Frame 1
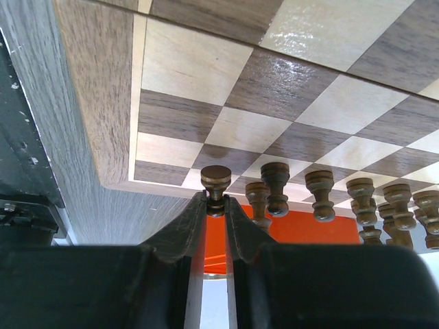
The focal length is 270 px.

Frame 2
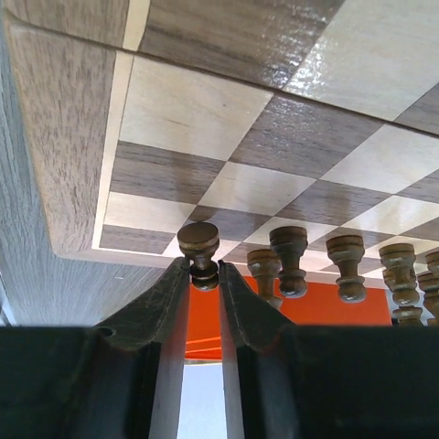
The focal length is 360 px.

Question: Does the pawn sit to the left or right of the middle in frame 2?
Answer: right

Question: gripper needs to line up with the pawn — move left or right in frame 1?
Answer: right

